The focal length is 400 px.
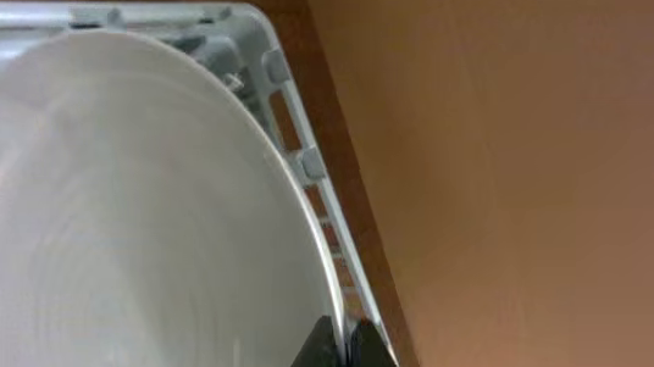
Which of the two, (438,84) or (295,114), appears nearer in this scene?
(295,114)

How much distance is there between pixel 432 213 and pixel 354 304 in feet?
0.663

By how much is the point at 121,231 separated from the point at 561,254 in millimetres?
480

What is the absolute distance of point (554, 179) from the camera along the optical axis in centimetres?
44.6

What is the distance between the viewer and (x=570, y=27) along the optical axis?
406 mm

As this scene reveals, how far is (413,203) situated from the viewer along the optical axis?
1.852 ft

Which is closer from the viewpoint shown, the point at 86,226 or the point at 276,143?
the point at 86,226

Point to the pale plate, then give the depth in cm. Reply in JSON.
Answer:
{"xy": [122, 229], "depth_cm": 14.3}

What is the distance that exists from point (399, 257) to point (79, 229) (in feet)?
1.652

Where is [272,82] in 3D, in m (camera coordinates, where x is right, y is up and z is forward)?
(-0.051, 0.096, 0.382)

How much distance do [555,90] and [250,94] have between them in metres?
0.328

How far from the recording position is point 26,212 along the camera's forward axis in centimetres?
15.3

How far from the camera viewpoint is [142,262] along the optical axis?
14.2 centimetres

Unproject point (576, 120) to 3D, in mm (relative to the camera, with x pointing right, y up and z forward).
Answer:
(270, 69, 420)

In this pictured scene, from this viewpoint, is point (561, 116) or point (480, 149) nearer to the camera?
point (561, 116)

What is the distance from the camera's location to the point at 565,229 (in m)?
0.450

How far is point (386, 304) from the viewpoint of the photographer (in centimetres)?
58.0

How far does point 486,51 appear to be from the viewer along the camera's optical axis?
460 mm
